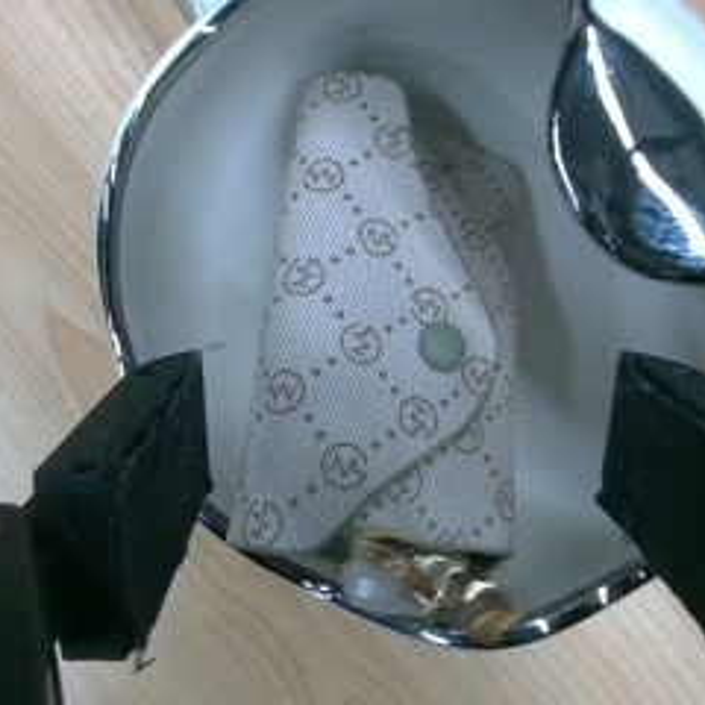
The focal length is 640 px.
Not the length, the width: how wide is the grey patterned key pouch? A rough figure will do. Approx. 5 centimetres
What's the biggest dimension of the grey patterned key pouch? A rough figure will do. Approx. 9 centimetres
Looking at this photo, what's the depth of the grey patterned key pouch? A rough figure will do. Approx. 13 centimetres
